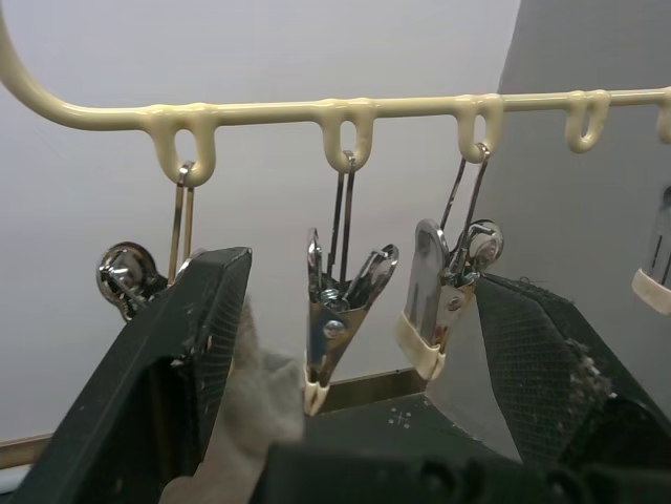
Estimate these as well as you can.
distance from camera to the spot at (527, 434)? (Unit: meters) Somewhere near 0.078 meters.
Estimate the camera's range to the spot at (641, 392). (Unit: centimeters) The camera is 6.2 centimeters from the spot at (641, 392).
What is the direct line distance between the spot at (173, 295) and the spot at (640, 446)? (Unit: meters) 0.079 meters or so.
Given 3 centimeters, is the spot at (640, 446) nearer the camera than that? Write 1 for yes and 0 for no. 0
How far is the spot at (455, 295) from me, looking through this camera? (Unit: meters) Estimated at 0.176 meters.
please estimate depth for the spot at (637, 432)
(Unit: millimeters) 61 millimeters, roughly.
